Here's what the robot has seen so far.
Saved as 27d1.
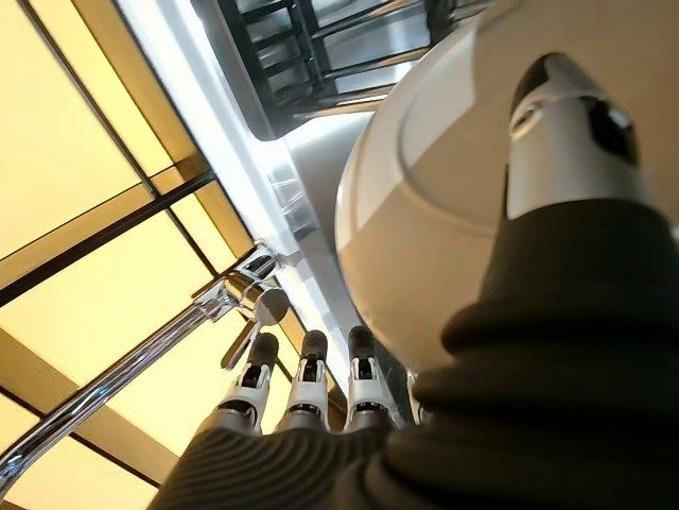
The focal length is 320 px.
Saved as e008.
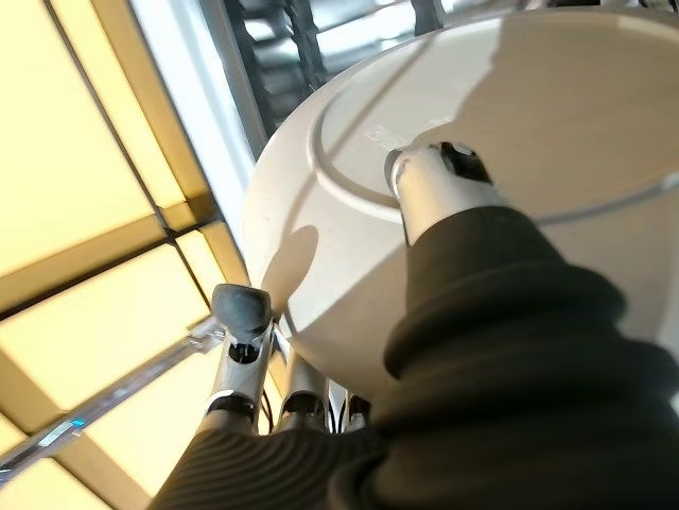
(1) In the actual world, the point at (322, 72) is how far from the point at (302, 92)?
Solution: Measured in 3D, the distance from the point at (322, 72) to the point at (302, 92) is 3 centimeters.
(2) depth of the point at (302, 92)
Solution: The camera's distance to the point at (302, 92) comes out to 33 centimeters.
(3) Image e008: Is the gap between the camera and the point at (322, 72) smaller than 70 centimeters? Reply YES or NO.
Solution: YES.
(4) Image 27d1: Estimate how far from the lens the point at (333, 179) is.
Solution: From where the picture was taken, the point at (333, 179) is about 40 centimeters away.
